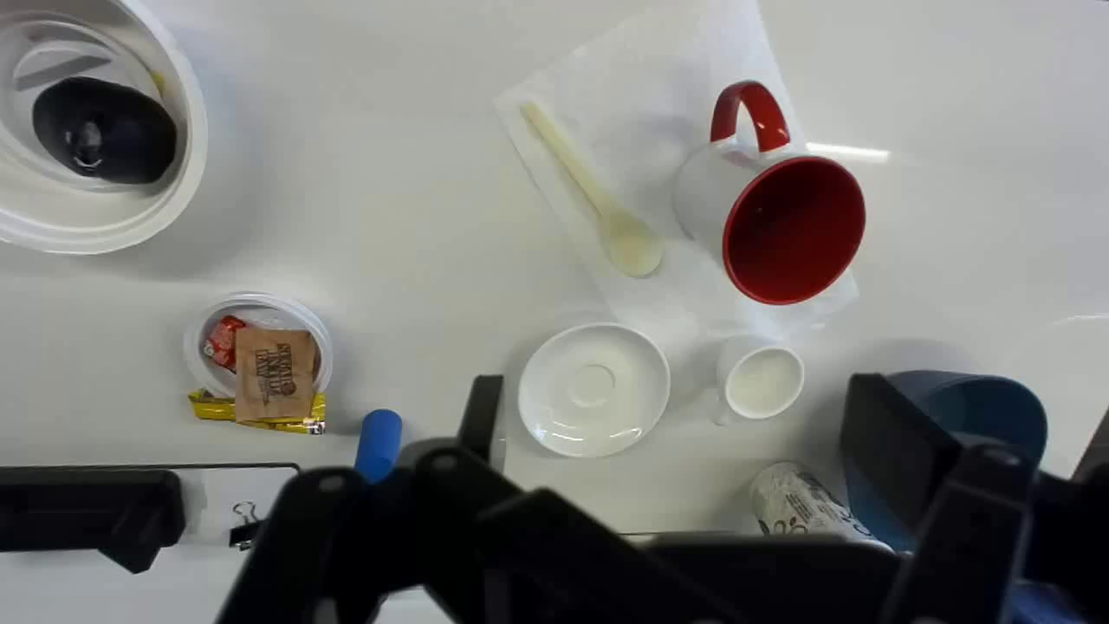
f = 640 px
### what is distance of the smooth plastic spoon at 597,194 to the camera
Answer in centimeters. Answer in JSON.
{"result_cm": 44.4}

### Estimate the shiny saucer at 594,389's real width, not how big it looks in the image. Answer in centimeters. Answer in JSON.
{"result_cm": 12.4}

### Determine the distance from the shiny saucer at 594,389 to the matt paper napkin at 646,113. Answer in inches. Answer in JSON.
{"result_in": 8.4}

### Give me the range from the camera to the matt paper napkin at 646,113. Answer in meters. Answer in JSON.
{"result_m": 0.427}

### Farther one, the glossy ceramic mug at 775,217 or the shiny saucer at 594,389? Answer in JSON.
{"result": "shiny saucer"}

